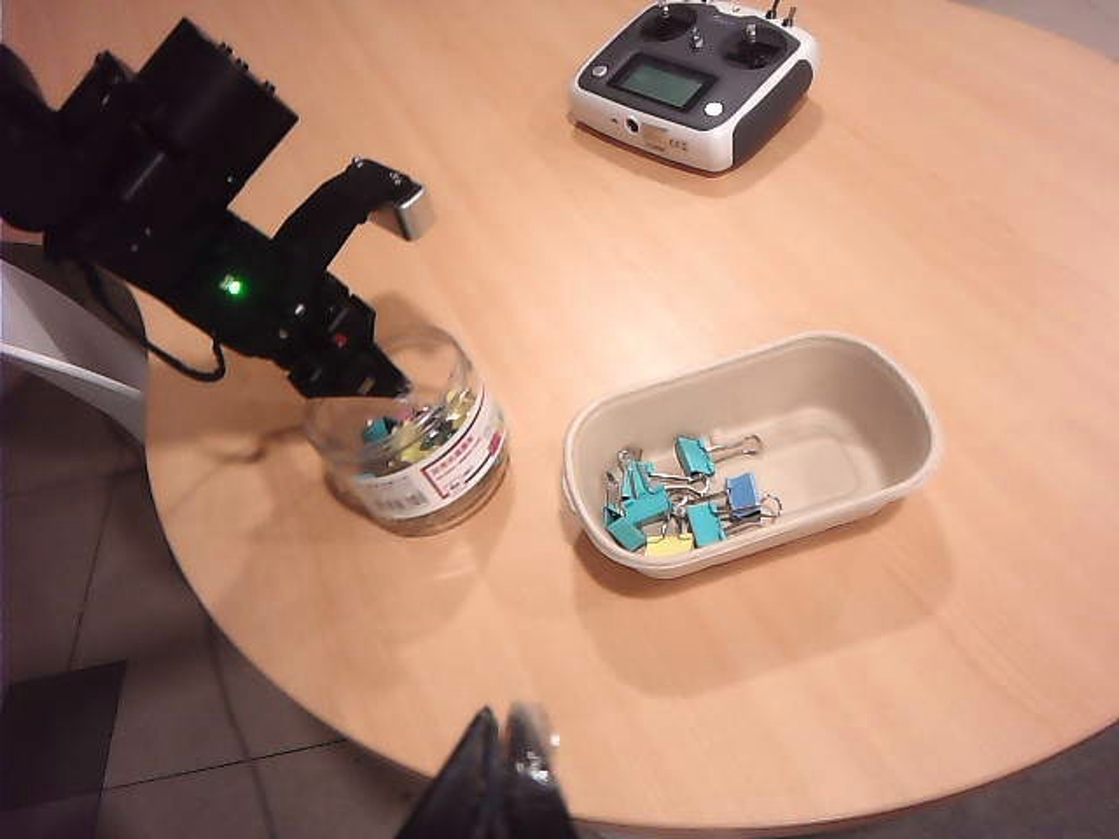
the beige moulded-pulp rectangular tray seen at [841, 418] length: 7.6 inches.
